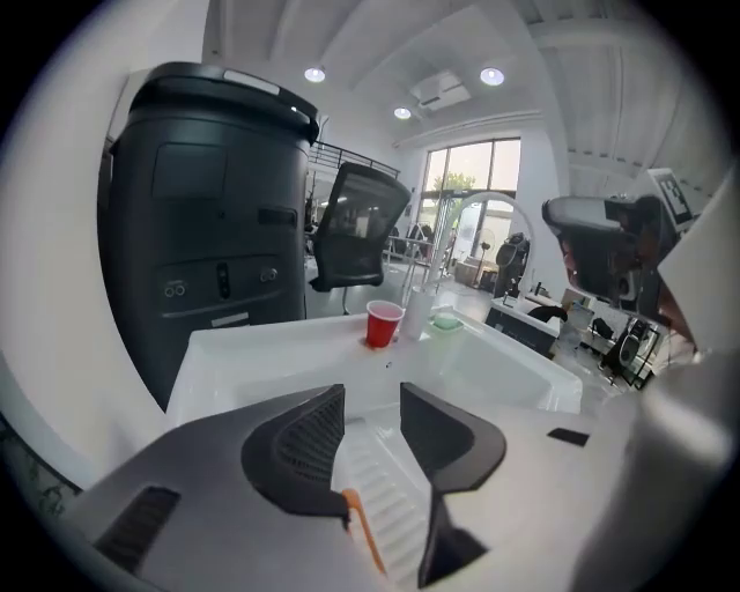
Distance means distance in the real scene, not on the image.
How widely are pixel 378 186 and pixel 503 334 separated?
76.9 cm

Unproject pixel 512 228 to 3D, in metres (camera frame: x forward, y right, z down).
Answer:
(3.227, 3.318, -1.611)

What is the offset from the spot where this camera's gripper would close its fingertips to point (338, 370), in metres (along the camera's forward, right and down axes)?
(0.157, -0.059, 0.065)

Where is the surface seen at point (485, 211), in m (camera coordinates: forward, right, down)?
(3.860, 3.057, -2.303)

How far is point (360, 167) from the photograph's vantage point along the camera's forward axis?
61.6 centimetres

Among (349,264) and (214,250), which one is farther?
(349,264)

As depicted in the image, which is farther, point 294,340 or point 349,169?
point 349,169

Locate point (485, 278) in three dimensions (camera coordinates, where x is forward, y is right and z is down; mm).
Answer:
(3718, 2753, -468)

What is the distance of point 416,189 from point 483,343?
6150 mm

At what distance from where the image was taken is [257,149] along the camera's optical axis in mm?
293

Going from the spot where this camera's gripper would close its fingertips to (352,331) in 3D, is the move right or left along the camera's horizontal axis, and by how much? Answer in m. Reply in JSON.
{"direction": "left", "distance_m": 0.044}

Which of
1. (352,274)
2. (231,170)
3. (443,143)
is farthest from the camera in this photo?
(443,143)

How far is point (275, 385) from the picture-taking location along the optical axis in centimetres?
20.3

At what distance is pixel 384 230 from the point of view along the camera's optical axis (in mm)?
958

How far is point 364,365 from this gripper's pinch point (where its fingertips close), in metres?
0.200

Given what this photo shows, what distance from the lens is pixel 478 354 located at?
39.9 cm

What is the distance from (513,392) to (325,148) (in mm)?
6529

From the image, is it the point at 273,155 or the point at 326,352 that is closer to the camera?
the point at 326,352

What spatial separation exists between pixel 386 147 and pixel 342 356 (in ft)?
22.776

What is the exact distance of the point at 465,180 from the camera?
408.1cm

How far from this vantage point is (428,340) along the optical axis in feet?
1.332

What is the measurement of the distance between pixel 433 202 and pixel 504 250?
3310 millimetres

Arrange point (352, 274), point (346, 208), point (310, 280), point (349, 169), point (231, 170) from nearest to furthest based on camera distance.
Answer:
point (231, 170)
point (349, 169)
point (346, 208)
point (310, 280)
point (352, 274)

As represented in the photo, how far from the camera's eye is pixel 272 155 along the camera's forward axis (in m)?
0.329

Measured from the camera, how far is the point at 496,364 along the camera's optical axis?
1.179ft

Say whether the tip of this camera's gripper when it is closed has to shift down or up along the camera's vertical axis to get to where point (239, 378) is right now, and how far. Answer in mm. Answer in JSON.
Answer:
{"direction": "down", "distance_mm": 55}

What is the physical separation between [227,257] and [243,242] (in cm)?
5.3
